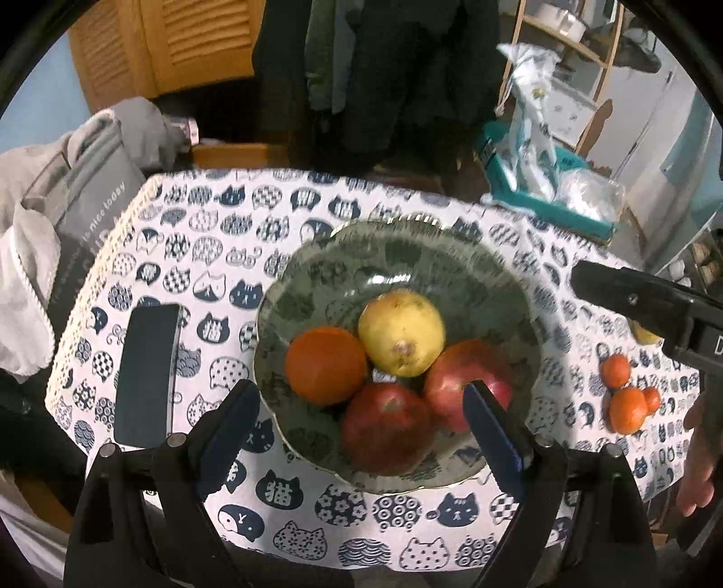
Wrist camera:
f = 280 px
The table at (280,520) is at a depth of 6.6 inches.
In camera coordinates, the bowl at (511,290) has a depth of 9.2 inches.
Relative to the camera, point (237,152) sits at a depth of 24.7 inches.
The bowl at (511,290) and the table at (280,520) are 11.3 inches apart.
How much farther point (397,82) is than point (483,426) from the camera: 10.4 inches.
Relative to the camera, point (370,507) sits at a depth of 7.1 inches.
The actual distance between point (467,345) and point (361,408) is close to 3.7 inches.
